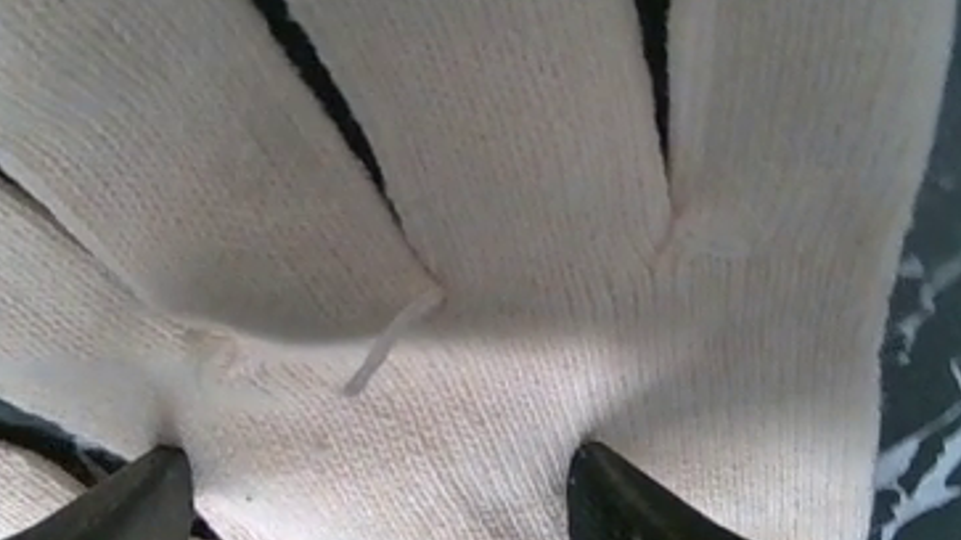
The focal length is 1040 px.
Operator: How far do the arm's fingertips sit from the cream glove near x=379, y=382 in cm? Leave out the unit.
Robot: 2.5
